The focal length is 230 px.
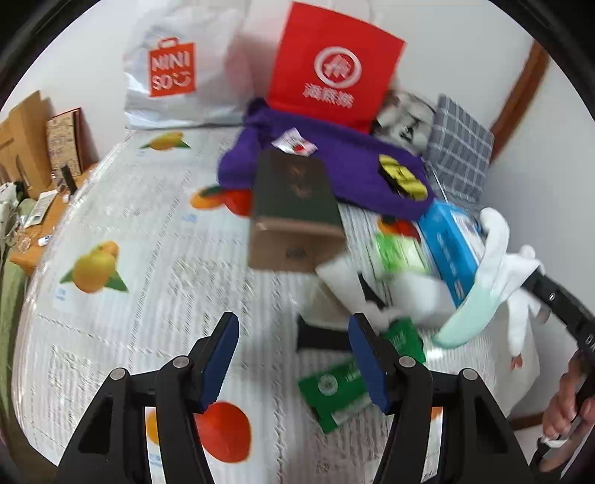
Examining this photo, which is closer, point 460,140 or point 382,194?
point 382,194

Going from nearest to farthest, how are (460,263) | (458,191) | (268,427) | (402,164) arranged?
(268,427) < (460,263) < (402,164) < (458,191)

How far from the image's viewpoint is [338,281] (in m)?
0.211

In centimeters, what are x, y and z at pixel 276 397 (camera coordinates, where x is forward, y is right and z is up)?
(15.6, -1.4, -10.9)

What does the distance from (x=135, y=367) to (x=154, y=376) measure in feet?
0.358

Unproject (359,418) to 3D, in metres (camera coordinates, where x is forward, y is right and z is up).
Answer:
(0.158, 0.057, -0.139)

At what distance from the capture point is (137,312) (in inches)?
6.36

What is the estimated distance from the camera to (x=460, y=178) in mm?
438

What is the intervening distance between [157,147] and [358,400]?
424 millimetres

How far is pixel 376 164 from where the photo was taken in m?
0.403

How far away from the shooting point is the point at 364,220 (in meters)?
0.300

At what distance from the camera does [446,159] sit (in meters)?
0.392

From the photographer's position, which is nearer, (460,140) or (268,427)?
(268,427)

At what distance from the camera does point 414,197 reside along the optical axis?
1.106ft

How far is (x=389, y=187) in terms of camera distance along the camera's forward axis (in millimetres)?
358

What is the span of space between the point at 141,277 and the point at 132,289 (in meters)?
0.015

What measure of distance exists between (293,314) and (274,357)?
4.4 centimetres

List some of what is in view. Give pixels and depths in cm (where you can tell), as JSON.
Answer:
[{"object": "socks", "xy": [494, 261]}, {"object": "dark green box", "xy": [293, 209], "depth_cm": 18.6}, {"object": "wooden bedside table", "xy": [33, 244]}, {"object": "fruit-print bedspread", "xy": [148, 223], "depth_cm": 21.3}]
